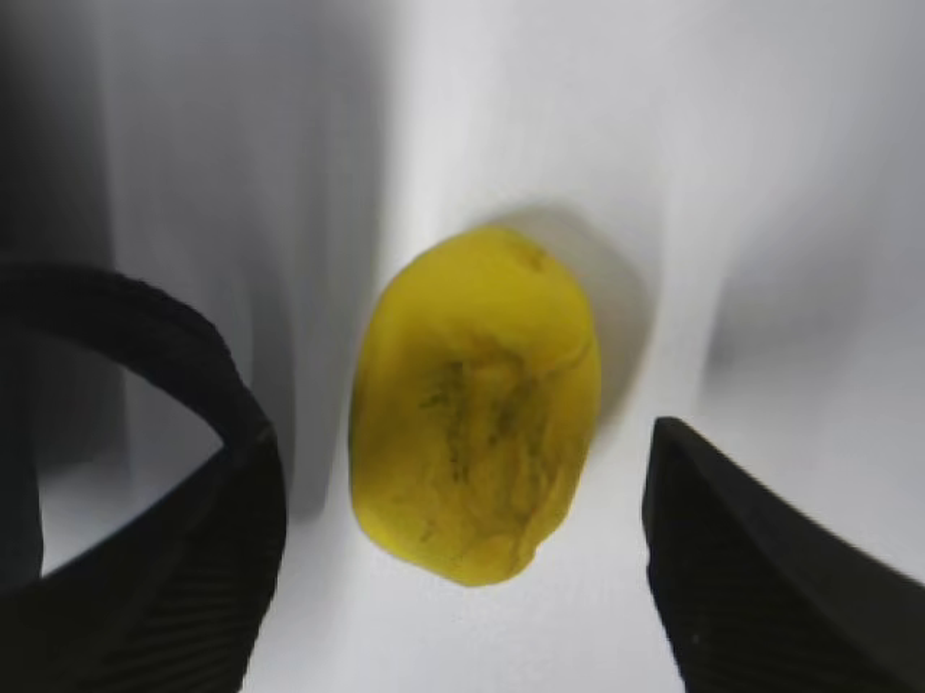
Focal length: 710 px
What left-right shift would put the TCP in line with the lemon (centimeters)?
0.3 cm right to line up with the lemon.
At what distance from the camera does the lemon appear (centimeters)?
The lemon sits about 11.7 cm away.
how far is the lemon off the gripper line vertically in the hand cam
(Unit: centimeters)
Move 1.3 cm up.
